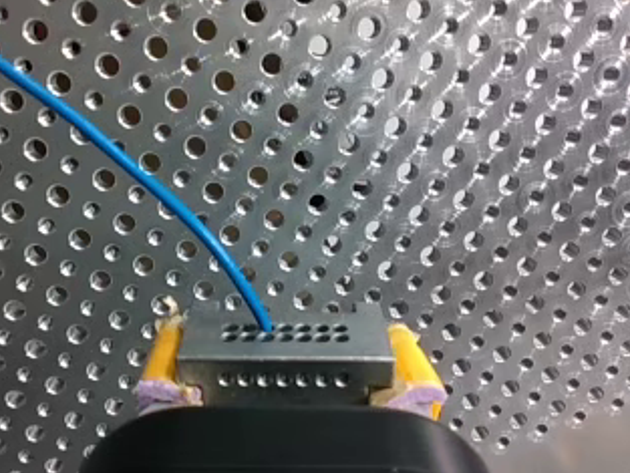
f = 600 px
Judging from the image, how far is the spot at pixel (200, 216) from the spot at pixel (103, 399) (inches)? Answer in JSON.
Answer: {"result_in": 3.9}
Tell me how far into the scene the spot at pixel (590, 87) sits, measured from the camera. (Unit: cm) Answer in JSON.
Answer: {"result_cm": 26.0}
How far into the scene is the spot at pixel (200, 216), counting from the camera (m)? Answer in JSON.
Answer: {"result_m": 0.260}
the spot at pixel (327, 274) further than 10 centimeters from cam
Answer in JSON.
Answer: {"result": true}
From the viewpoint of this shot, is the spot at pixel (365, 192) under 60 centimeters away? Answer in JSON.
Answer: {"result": true}
